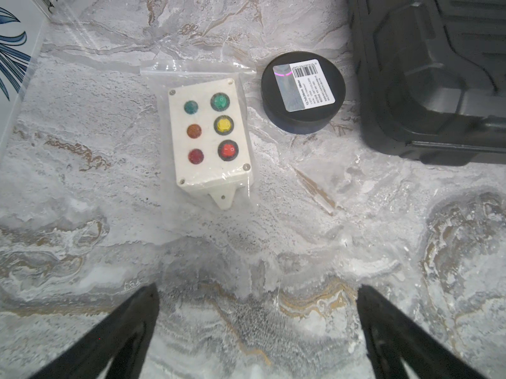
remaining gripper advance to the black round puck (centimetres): 15.3
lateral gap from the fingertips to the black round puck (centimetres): right by 4.4
